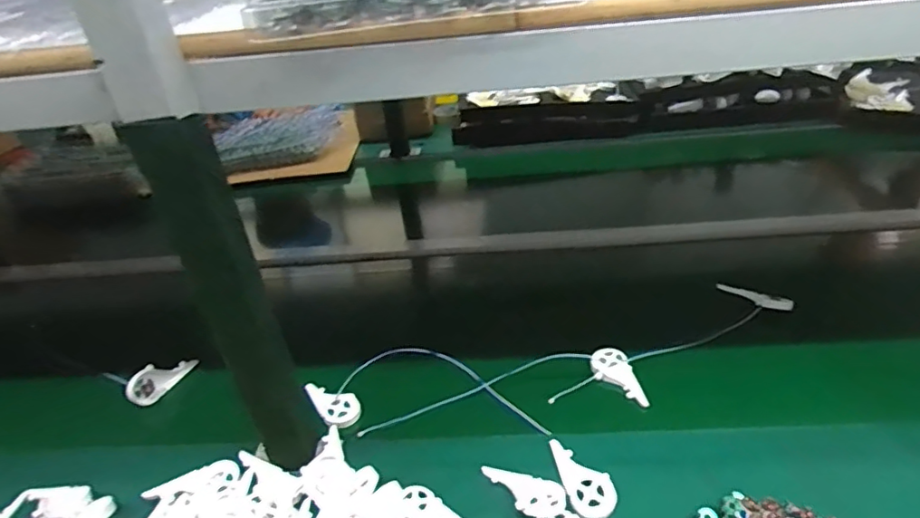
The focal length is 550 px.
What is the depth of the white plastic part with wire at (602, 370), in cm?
69.7
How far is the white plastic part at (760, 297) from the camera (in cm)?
78.2
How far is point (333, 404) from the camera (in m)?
0.691
